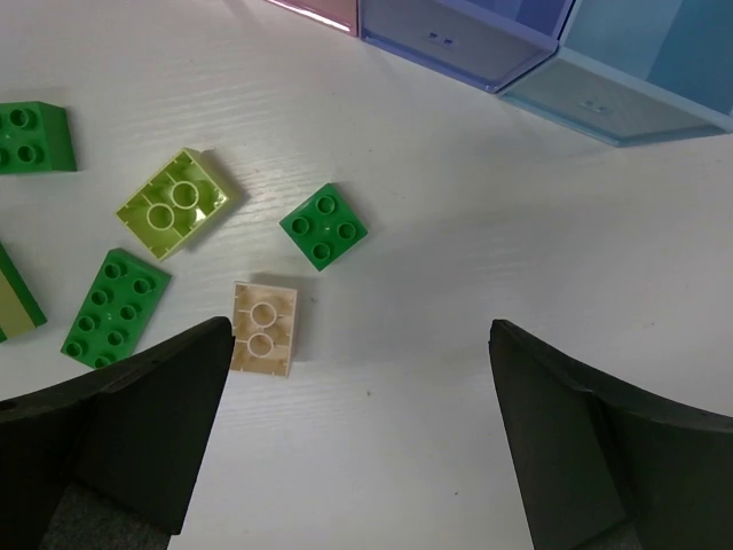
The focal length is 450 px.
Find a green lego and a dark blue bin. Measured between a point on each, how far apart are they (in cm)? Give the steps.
Green lego: pixel (324, 228), depth ≈ 21.9 cm
Dark blue bin: pixel (482, 42), depth ≈ 17.4 cm
Difference in the image plane ≈ 9.5 cm
Depth difference = 21.9 - 17.4 = 4.5 cm
Distance = √(difference in the image plane² + depth difference²) = √(9.5² + 4.5²) = 10.5 cm
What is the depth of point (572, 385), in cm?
8.9
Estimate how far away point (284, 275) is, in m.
0.241
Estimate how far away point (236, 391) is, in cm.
25.2
